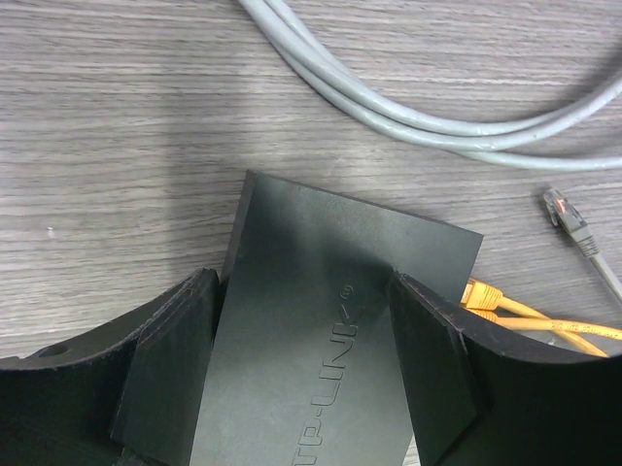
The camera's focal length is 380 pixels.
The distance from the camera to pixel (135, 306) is 15.1 cm.
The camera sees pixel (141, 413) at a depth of 8.1 cm.
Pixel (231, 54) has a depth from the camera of 14.0 cm.
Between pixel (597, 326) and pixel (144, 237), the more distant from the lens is pixel (597, 326).
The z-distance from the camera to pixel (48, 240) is 13.7 cm.
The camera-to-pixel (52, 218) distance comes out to 13.6 cm.
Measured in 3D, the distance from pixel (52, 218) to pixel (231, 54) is 8.8 cm.
